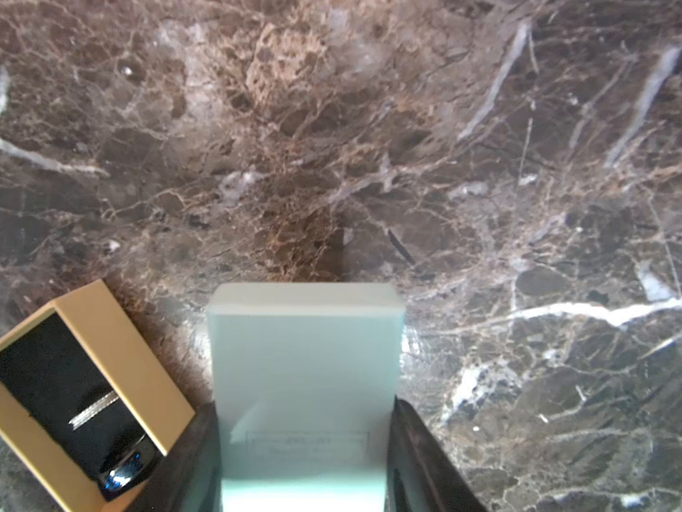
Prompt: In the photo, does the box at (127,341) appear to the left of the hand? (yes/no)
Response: yes

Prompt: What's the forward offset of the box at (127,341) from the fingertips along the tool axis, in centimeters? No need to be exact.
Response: 3 cm or so.

